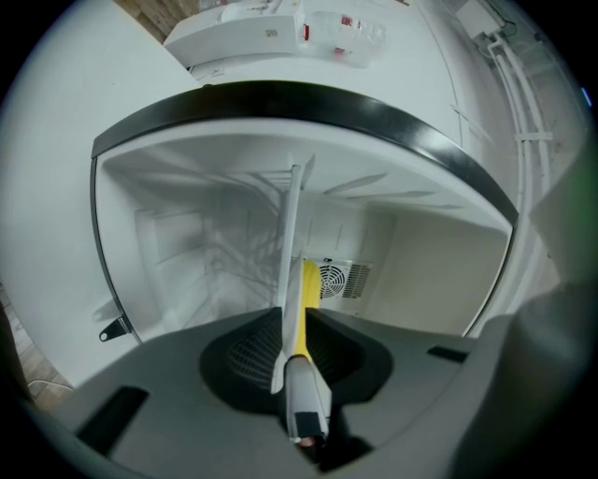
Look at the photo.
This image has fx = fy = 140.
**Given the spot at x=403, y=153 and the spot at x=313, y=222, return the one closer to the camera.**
The spot at x=403, y=153 is closest.

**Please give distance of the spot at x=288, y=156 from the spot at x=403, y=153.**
Somewhere around 5.7 cm.

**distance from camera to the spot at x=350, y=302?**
I'd estimate 31.3 cm.

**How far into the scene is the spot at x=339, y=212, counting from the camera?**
Looks like 25.9 cm.

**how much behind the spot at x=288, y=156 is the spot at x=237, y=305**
I'd say 24.5 cm.

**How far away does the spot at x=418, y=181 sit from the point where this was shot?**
Looks like 6.2 cm.

